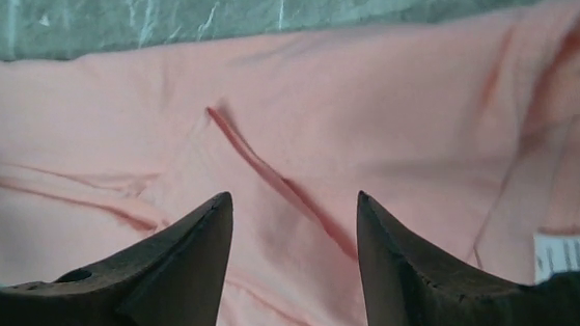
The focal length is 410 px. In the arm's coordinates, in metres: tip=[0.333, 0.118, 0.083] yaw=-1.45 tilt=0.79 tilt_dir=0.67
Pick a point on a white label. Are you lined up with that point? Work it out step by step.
White label: pixel (579, 250)
Spot straight below the gripper: (364, 160)
Gap right in the picture ≈ 0.098 m
Gap up in the picture ≈ -0.027 m
Picture right, in the arm's axes = (cos(yaw), sin(yaw)) = (cos(-1.45), sin(-1.45)) = (0.121, -0.993)
Picture up, in the arm's axes = (-sin(yaw), cos(yaw)) = (0.993, 0.121)
Move = gap right × picture right + gap up × picture up = 0.098 × (0.121, -0.993) + (-0.027) × (0.993, 0.121) = (-0.015, -0.101) m
Target = tip + move = (0.333, 0.118) + (-0.015, -0.101) = (0.318, 0.017) m
Length of the move = √((-0.015)² + (-0.101)²) = 0.102 m
Lined up (within 0.02 m)? 0.102 ≥ 0.02, so no
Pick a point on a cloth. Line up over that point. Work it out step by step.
Cloth: pixel (361, 83)
Spot straight below the gripper: (364, 160)
Gap right in the picture ≈ -0.001 m
Gap up in the picture ≈ 0.040 m
Picture right, in the arm's axes = (cos(yaw), sin(yaw)) = (cos(-1.45), sin(-1.45)) = (0.121, -0.993)
Picture up, in the arm's axes = (-sin(yaw), cos(yaw)) = (0.993, 0.121)
Move = gap right × picture right + gap up × picture up = -0.001 × (0.121, -0.993) + 0.040 × (0.993, 0.121) = (0.040, 0.006) m
Target = tip + move = (0.333, 0.118) + (0.040, 0.006) = (0.373, 0.124) m
Length of the move = √(0.040² + 0.006²) = 0.040 m
Lined up before the move (within 0.02 m)? 0.040 ≥ 0.02, so no
